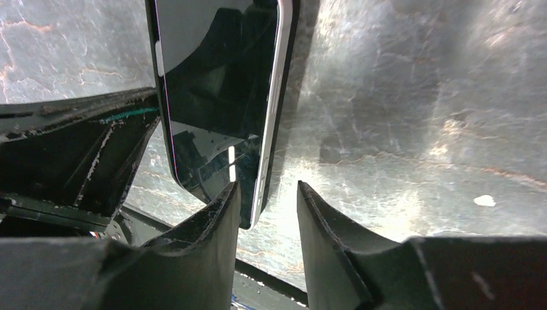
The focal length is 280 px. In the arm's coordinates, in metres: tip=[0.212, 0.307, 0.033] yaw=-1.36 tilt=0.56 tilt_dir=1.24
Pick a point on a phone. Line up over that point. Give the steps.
Phone: pixel (222, 40)
Where the gripper would land: (286, 165)
Offset right in the image ≈ -0.027 m
Offset up in the image ≈ 0.070 m
Image right, in the arm's axes = (cos(yaw), sin(yaw)) = (cos(-1.36), sin(-1.36)) = (0.209, -0.978)
Image up, in the arm's axes = (-sin(yaw), cos(yaw)) = (0.978, 0.209)
Move = offset right * image right + offset up * image up = -0.027 * (0.209, -0.978) + 0.070 * (0.978, 0.209) = (0.063, 0.041) m
Target = tip + move = (0.212, 0.307) + (0.063, 0.041) = (0.275, 0.348) m
Length of the move = sqrt(0.063^2 + 0.041^2) = 0.075 m
Already lined up (within 0.02 m)? 0.075 >= 0.02, so no
